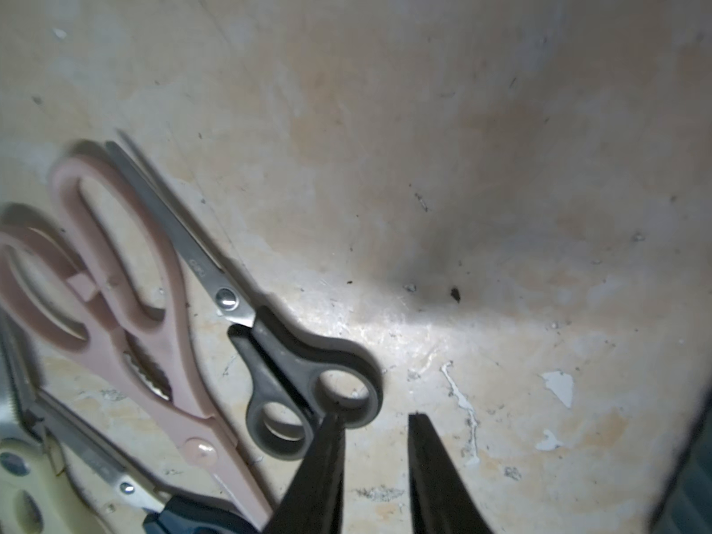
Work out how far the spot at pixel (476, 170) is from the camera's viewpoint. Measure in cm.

about 9.9 cm

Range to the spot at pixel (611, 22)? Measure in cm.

about 8.2 cm

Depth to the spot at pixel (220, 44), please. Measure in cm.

about 9.5 cm

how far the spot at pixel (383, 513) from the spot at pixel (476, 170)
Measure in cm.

about 16.5 cm

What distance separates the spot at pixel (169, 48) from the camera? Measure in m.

about 0.097 m

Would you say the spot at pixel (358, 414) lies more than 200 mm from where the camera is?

no

